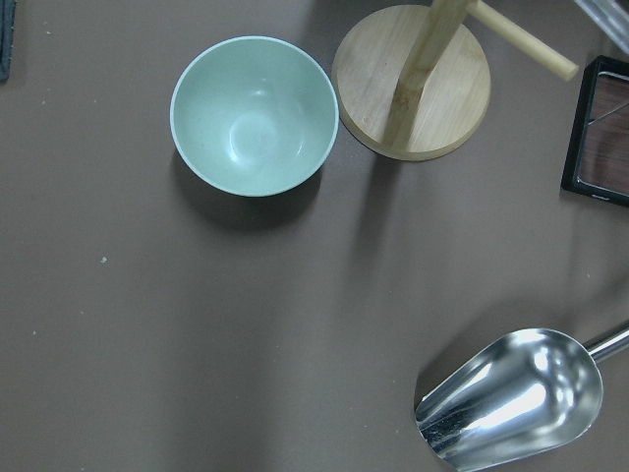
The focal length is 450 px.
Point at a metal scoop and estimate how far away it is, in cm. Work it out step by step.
Pixel: (511, 398)
Endpoints: (418, 425), (598, 370)
Apparent span = sqrt((598 - 418)^2 + (425 - 370)^2) = 188 px
True span: about 14.9 cm
Depth = focal length * true span / apparent span = 450 * 14.9 / 188 = 35.7 cm
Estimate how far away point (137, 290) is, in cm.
39.6
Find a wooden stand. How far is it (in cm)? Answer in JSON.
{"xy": [413, 83], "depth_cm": 40.1}
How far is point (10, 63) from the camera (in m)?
0.417
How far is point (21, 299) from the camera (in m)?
0.391
